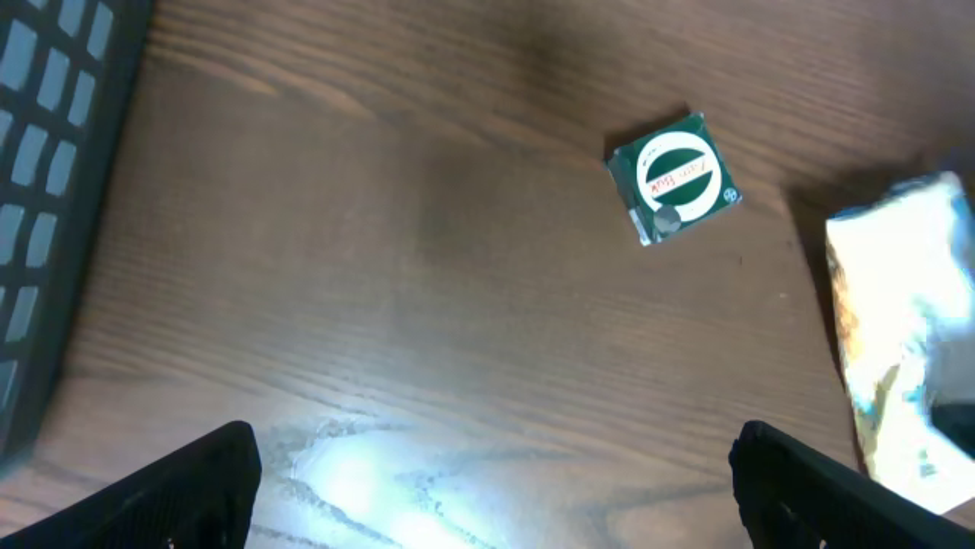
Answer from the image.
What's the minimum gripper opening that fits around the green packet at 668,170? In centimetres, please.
6.5
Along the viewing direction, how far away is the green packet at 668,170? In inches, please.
12.0
